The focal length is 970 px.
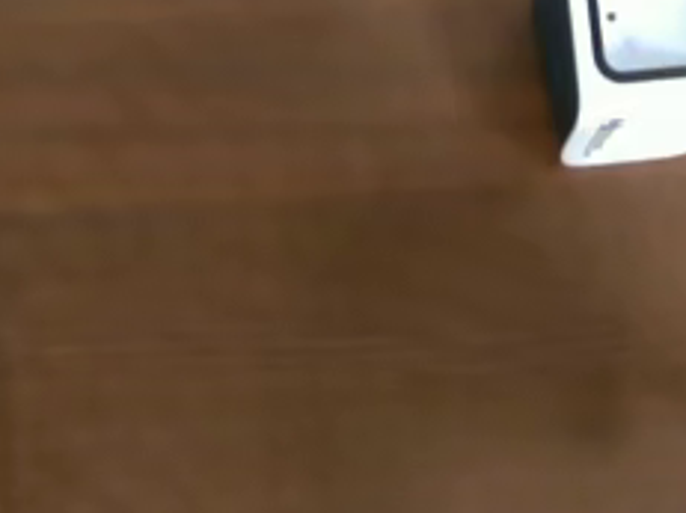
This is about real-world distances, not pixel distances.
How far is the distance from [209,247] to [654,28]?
267mm

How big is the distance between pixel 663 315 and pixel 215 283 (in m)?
0.249

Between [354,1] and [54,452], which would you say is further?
[354,1]

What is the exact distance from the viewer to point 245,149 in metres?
0.549

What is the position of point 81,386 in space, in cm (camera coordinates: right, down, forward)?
(-13.7, 6.8, 49.9)

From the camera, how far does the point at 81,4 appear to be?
56.2cm

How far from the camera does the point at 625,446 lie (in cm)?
52.9

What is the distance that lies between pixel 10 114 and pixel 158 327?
152 millimetres

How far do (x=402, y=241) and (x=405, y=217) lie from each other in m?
0.014

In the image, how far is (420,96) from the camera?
574 mm

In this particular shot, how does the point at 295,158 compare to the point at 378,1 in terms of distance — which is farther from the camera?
the point at 378,1

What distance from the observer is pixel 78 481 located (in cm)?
48.5

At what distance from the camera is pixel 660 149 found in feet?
1.853

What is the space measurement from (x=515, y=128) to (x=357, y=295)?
141mm

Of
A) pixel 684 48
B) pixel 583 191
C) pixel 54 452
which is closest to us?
pixel 54 452

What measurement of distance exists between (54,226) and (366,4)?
0.759ft

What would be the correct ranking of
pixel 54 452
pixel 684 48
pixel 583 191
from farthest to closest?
pixel 583 191 > pixel 684 48 > pixel 54 452

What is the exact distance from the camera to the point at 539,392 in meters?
0.531

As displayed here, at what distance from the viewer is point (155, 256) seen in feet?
1.720

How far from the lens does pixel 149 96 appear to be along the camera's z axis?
1.806 ft

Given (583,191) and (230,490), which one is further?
(583,191)

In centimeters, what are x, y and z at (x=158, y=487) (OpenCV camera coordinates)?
(-9.4, 11.6, 49.0)

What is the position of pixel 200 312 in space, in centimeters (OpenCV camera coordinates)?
(-7.8, 3.0, 51.8)
